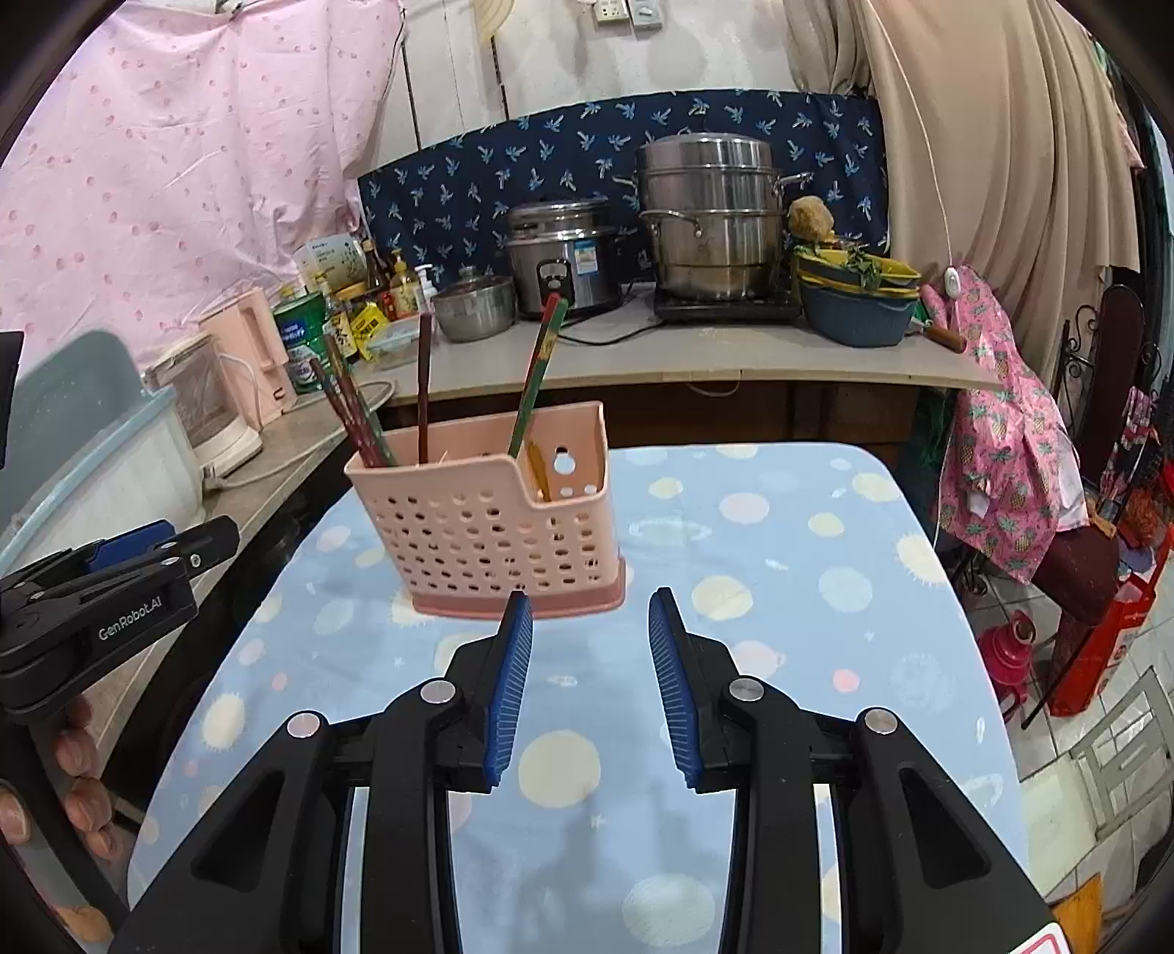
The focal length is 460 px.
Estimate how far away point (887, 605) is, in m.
0.29
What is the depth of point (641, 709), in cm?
27.2
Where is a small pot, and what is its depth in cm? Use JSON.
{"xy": [475, 310], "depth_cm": 87.9}
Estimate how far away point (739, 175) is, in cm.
61.6
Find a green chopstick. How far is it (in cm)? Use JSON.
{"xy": [532, 385], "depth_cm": 28.4}
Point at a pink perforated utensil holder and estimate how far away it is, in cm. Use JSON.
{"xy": [467, 528], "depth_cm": 30.6}
